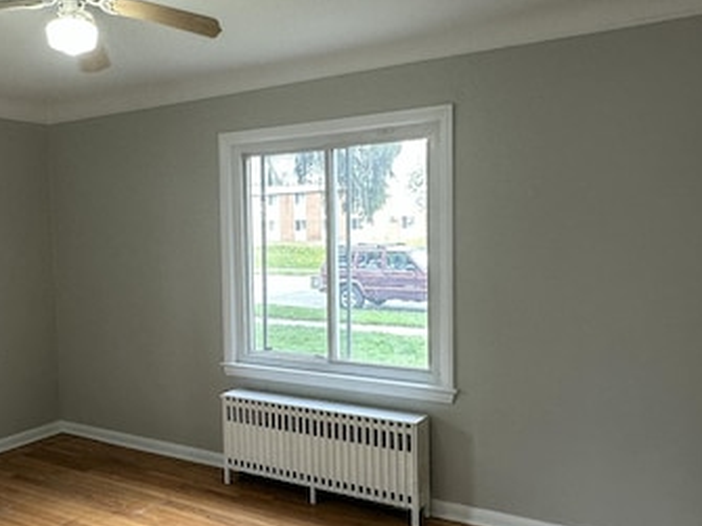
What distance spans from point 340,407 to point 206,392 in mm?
1054

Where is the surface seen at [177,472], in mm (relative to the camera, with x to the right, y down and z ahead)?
(-1108, 1325, 4069)

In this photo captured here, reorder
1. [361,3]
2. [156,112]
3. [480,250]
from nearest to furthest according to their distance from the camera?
[361,3] → [480,250] → [156,112]

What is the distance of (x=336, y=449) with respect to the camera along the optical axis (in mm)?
3566

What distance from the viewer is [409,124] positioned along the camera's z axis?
3506 mm

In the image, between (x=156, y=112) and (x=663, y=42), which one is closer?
(x=663, y=42)

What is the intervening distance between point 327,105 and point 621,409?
209cm

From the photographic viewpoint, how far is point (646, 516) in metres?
3.11

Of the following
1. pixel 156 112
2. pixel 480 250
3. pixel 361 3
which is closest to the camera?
pixel 361 3

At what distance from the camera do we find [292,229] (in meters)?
3.94

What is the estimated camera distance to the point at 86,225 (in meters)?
4.54

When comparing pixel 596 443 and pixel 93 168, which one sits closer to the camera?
pixel 596 443

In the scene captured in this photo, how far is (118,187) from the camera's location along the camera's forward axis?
14.4 feet

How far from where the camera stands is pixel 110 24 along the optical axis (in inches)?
112

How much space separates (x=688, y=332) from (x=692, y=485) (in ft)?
2.13

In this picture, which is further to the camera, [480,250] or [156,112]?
[156,112]

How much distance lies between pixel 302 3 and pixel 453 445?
2.25 metres

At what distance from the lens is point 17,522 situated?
129 inches

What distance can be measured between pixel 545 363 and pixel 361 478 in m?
1.10

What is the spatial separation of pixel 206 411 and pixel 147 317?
760 mm

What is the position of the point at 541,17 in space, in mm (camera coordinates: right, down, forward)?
(828, -1093, 3114)

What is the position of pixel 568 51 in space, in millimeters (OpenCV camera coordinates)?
(949, -944, 3133)

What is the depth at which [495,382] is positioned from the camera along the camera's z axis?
11.1 ft
